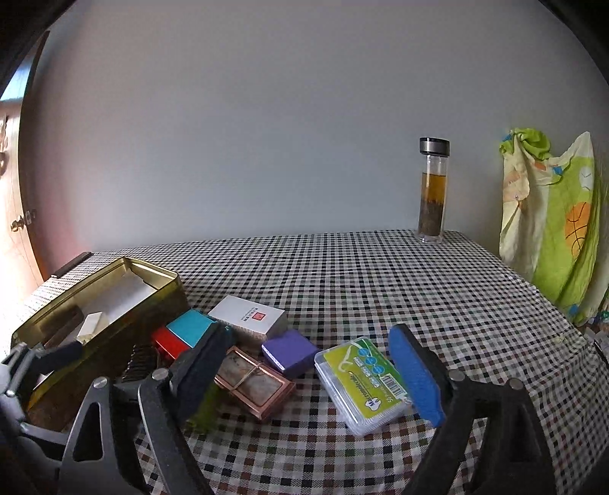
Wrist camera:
Determine whether the spot at pixel (336, 296) is positioned farther from the camera than the spot at pixel (333, 250). Yes or no?

No.

The spot at pixel (333, 250) and the spot at pixel (286, 171): distance? Roughly is fine.

185 mm.

Tell me how far into the scene the spot at pixel (227, 308) sits, measured from the camera. Roughly is fine.

226 mm.

